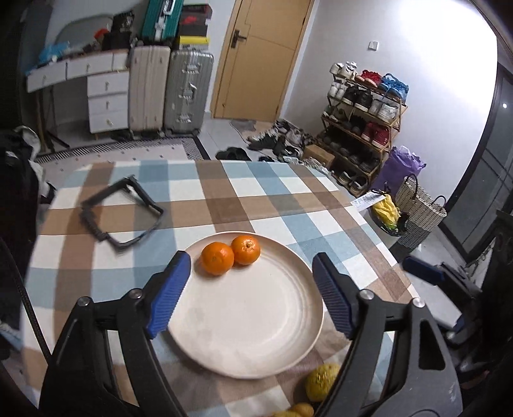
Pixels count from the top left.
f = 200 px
Give your best guess for how wide the tangerine seen at <216, 255> is. No need to be exact.
Answer:
I'd put it at 4cm.
I'd like the distance from the camera to the shoe rack seen at <349, 110>. No need to be exact.
Answer:
About 142cm.
How long would a straight line from the shoe rack seen at <349, 110> to the checked cloth seen at <291, 204> be? No need to be exact.
Answer:
~150cm
